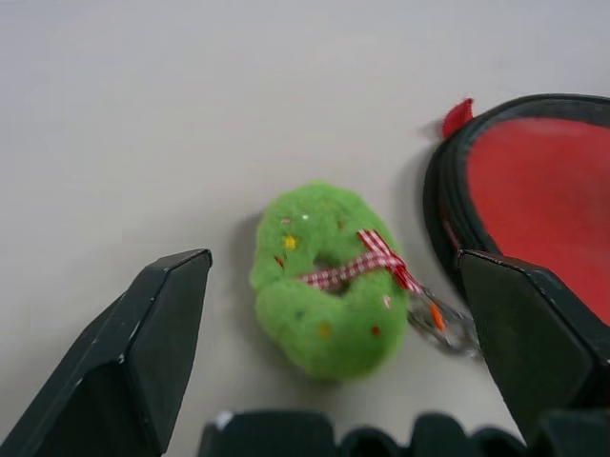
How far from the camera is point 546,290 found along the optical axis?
0.07 meters

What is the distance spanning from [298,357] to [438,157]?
120mm

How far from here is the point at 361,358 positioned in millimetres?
113

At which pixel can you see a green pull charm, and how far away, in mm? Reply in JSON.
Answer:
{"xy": [329, 282], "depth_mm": 133}

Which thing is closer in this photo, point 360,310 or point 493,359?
point 493,359

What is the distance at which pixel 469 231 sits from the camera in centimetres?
14.6

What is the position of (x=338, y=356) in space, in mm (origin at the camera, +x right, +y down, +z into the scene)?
(10, 38, 113)

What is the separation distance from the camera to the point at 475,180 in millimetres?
171

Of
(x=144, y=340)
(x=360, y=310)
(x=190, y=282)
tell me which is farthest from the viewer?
(x=360, y=310)

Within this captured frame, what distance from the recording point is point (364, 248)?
0.14 m

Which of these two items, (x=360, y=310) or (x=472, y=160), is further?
(x=472, y=160)

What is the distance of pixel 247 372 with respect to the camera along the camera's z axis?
11.9 centimetres

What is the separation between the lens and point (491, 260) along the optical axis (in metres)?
0.09

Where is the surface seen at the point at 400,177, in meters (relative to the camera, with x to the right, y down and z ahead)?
(0.046, -0.025, 0.180)

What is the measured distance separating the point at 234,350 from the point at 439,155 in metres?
0.13

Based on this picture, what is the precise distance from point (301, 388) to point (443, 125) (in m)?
0.15

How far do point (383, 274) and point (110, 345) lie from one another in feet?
0.30

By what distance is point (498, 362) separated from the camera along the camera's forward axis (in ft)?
0.27
